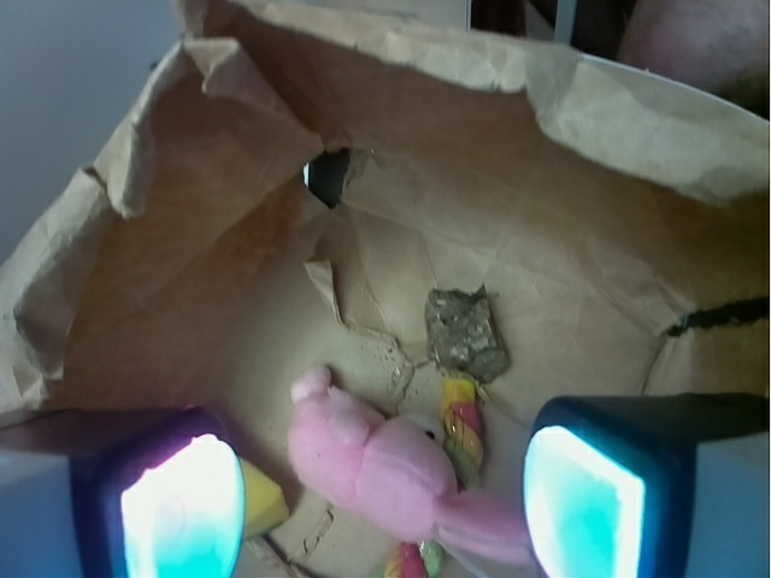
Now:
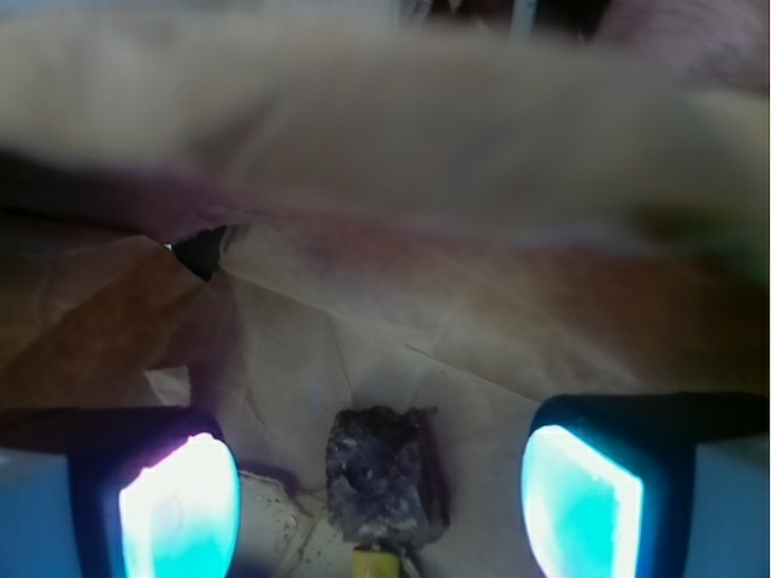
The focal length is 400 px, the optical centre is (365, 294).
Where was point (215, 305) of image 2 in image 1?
[338, 226]
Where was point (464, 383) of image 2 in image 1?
[519, 275]
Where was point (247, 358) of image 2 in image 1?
[362, 261]
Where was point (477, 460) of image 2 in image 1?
[528, 326]
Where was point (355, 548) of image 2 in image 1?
[445, 375]
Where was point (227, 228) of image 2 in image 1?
[348, 166]
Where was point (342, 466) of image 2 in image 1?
[437, 317]
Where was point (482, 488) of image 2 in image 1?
[531, 344]
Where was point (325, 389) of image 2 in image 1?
[419, 281]
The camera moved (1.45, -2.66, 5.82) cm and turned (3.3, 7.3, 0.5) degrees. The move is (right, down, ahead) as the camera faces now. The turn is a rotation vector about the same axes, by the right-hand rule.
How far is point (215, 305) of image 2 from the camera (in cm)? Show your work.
In image 1: (338, 226)
Lens distortion: small
Without the rotation = (338, 226) rotated by (-3.3, -7.3, -0.5) degrees = (286, 249)
Disparity in x = 286 − 215 = 71 px
Pixels from centre = 286 − 365 = -79 px
Depth = (focal length × move right − pixels from centre × move ahead) ÷ disparity = (400 × 1.45 − (-79) × 5.82) ÷ 71 = (580 − (-459.78)) ÷ 71 = 1039.78 ÷ 71 = 14.6 cm
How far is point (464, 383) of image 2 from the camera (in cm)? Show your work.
In image 1: (519, 275)
Lens distortion: small
Without the rotation = (519, 275) rotated by (-3.3, -7.3, -0.5) degrees = (463, 297)
Disparity in y = 297 − 383 = -86 px
Pixels from centre = 297 − 294 = 3 px
Depth = (focal length × move down − pixels from centre × move ahead) ÷ disparity = (400 × (-2.66) − 3 × 5.82) ÷ (-86) = (-1064 − 17.46) ÷ (-86) = -1081.46 ÷ (-86) = 12.6 cm
